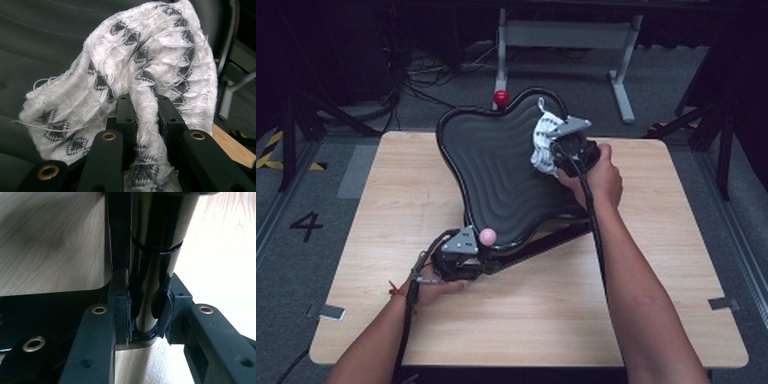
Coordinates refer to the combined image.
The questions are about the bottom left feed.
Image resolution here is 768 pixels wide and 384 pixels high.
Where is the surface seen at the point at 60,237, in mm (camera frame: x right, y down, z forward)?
(-64, -47, 165)

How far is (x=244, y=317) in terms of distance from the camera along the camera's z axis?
0.402 feet

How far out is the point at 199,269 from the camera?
0.15m

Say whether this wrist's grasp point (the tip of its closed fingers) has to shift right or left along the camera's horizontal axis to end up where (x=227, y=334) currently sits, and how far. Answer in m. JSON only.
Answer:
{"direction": "right", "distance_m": 0.023}

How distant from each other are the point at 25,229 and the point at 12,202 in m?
0.05

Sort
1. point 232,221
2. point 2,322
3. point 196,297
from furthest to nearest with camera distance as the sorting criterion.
point 232,221
point 196,297
point 2,322

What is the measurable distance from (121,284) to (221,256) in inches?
4.52

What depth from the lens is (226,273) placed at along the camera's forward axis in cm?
14.5

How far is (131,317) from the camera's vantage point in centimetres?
9.2

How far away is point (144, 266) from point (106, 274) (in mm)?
79

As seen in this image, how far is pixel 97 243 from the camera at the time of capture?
162 millimetres

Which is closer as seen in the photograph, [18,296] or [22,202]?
[18,296]

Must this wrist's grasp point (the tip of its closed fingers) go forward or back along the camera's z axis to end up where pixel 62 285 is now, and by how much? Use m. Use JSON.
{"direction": "forward", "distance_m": 0.025}

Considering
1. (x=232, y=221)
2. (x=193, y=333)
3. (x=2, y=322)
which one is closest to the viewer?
(x=193, y=333)

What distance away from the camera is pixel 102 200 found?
20.0cm

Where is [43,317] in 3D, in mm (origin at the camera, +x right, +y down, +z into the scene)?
(-49, 17, 102)

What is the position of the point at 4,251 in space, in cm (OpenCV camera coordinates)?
(-11.0, -3.2, 15.5)

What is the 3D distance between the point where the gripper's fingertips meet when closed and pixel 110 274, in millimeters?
41

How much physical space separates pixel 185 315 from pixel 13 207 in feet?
0.69

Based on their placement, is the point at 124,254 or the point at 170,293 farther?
the point at 124,254

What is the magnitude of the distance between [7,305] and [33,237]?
0.08m

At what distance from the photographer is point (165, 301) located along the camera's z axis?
83 millimetres

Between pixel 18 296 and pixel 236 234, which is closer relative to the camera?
pixel 18 296

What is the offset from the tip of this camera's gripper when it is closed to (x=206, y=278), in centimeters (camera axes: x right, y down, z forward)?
(5.3, -1.0, 3.0)

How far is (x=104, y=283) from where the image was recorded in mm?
138

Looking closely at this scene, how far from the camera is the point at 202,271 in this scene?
0.15 meters

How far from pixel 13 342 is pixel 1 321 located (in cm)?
1.6
